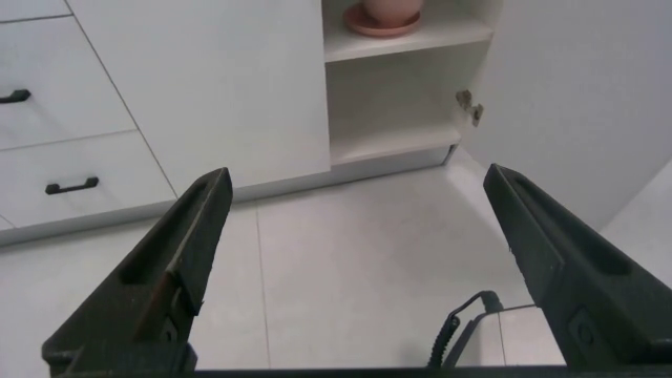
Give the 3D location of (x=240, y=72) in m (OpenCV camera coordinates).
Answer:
(-0.170, -0.221, 0.637)

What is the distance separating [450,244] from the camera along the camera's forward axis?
849 mm

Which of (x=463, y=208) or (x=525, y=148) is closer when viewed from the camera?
(x=525, y=148)

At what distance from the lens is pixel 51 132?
64.0 cm

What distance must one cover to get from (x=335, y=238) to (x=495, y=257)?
1.259 feet

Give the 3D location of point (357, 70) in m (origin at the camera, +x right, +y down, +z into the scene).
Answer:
(0.076, -0.397, 1.123)

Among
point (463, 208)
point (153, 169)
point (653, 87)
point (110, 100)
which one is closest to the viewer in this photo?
point (653, 87)

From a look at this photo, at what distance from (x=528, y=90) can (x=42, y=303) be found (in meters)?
1.12

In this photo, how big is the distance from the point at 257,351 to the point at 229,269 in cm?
20.4

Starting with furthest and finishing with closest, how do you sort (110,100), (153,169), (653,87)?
(153,169)
(110,100)
(653,87)

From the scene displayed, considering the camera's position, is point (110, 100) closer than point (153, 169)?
Yes

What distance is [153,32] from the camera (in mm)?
555

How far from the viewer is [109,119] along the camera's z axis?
64.5cm

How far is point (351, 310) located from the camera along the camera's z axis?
747 millimetres

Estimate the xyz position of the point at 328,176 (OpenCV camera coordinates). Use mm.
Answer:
(-16, -46, 955)

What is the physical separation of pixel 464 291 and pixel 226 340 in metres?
0.52

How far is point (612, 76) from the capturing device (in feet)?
1.73

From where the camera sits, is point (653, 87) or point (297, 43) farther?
point (297, 43)

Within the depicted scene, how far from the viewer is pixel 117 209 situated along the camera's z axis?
0.81m

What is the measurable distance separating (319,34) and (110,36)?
336 mm

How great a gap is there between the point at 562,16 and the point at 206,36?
23.35 inches

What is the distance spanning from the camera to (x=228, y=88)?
0.65 m

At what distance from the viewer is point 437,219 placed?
89.8 centimetres
